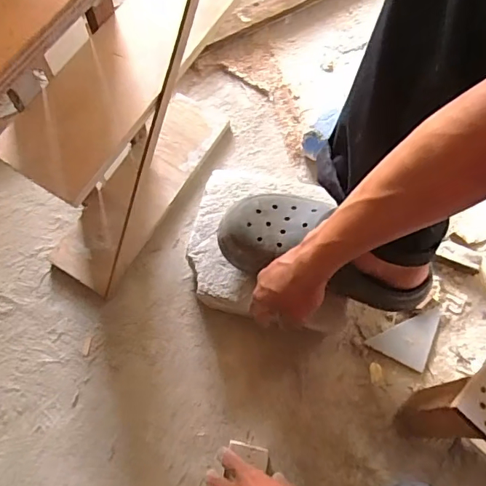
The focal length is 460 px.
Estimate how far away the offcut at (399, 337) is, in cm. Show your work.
Opposite edges: (440, 306), (408, 369)
Physical span ≈ 10.1 cm
Span in the image = √((440 − 408)² + (369 − 306)²) = 71 px
Depth = focal length × physical span ÷ span in the image = 460 × 10.1 ÷ 71 = 65.4 cm
